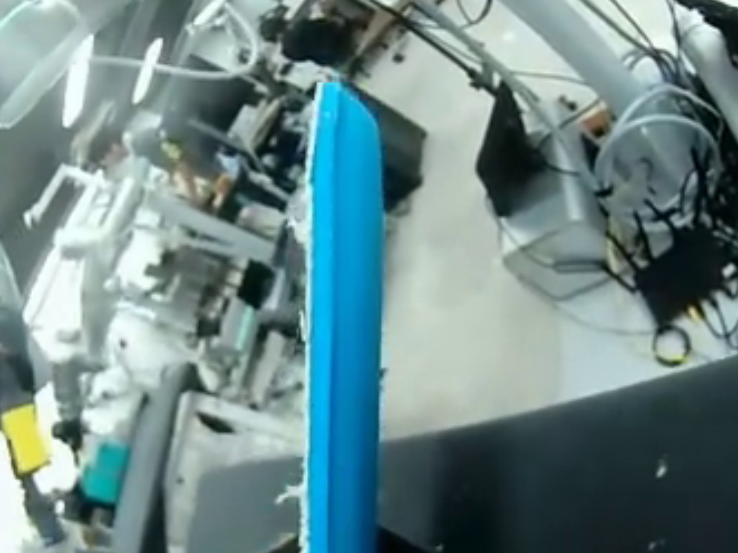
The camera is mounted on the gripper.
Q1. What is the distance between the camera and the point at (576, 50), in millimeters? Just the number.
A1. 707

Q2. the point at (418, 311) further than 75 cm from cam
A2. yep

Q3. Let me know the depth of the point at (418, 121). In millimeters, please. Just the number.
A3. 2571

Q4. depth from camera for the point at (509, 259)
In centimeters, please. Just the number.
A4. 97.3

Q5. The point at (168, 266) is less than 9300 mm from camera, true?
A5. yep

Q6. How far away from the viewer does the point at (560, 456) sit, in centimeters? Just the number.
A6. 18.7

